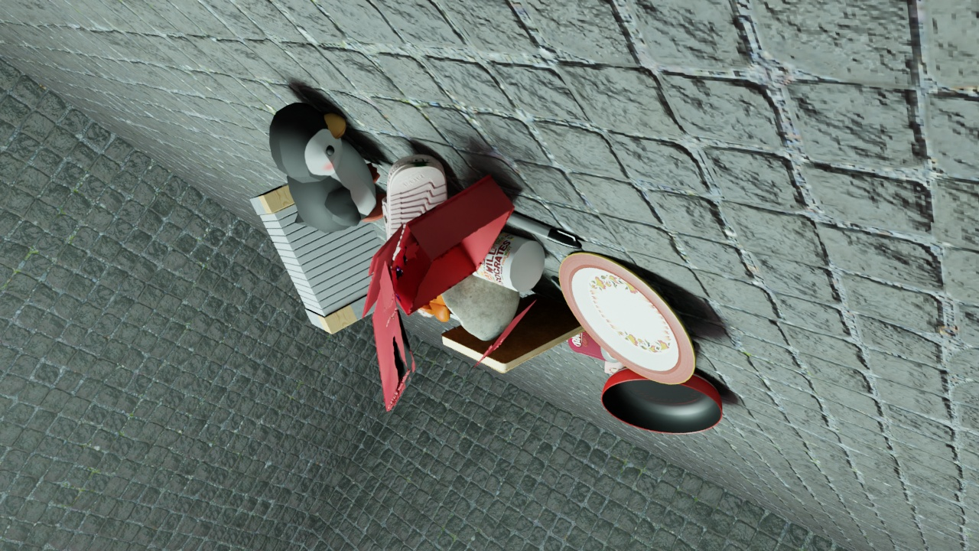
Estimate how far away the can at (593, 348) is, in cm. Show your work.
Edges: (581, 332), (614, 362)
Real size ≈ 7.8 cm
Size in pixels = sqrt((614 - 581)^2 + (362 - 332)^2) = 45 px
Focal length ≈ 700 px
Depth = focal length * real size / size in pixels = 700 * 7.8 / 45 = 121.3 cm
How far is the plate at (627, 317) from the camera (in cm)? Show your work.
Edges: (566, 256), (688, 379)
Real size ≈ 23.5 cm
Size in pixels = sqrt((688 - 566)^2 + (379 - 256)^2) = 173 px
Depth = focal length * real size / size in pixels = 700 * 23.5 / 173 = 95.1 cm
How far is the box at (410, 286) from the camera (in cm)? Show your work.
Edges: (507, 198), (383, 403)
Real size ≈ 29.2 cm
Size in pixels = sqrt((507 - 383)^2 + (403 - 198)^2) = 240 px
Depth = focal length * real size / size in pixels = 700 * 29.2 / 240 = 85.2 cm
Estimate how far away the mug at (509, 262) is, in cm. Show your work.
Edges: (486, 254), (542, 275)
Real size ≈ 8.6 cm
Size in pixels = sqrt((542 - 486)^2 + (275 - 254)^2) = 60 px
Depth = focal length * real size / size in pixels = 700 * 8.6 / 60 = 100.3 cm
